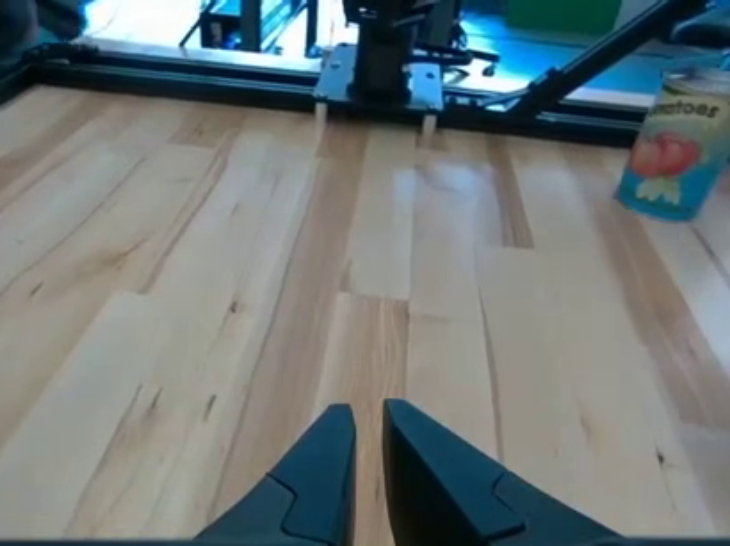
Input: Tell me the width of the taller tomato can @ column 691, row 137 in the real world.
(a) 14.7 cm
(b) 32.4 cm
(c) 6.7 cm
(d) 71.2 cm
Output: c
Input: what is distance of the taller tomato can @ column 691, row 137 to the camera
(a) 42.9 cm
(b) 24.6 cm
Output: a
